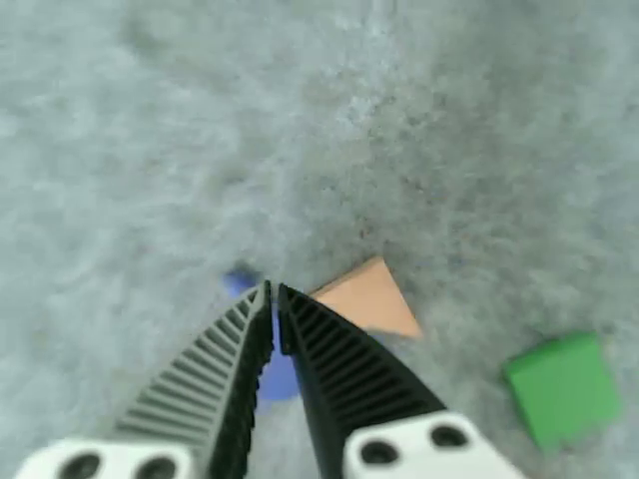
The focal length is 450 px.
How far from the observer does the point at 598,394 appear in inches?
6.61

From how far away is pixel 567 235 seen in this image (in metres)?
0.169

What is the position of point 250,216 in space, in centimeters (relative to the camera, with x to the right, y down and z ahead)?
(-2.4, -0.9, 15.7)

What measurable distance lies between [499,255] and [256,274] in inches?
3.54

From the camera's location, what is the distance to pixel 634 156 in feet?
0.552

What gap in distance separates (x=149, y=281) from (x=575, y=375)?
0.157 metres

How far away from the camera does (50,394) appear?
0.160 m

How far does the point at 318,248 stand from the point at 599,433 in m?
0.137

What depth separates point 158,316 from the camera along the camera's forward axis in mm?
159

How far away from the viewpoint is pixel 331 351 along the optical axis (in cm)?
9.9

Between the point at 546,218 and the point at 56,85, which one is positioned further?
the point at 546,218

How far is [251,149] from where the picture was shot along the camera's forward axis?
154 millimetres

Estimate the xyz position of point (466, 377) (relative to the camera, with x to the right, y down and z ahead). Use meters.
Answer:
(0.057, 0.052, 0.173)

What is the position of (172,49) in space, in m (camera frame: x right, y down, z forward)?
(-0.047, -0.063, 0.148)

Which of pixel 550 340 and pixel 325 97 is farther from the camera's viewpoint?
pixel 550 340

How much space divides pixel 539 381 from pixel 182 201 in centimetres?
14.4

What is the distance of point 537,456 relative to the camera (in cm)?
18.0

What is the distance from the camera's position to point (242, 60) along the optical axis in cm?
15.0

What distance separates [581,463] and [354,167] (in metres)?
0.151

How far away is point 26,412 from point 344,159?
14.4cm
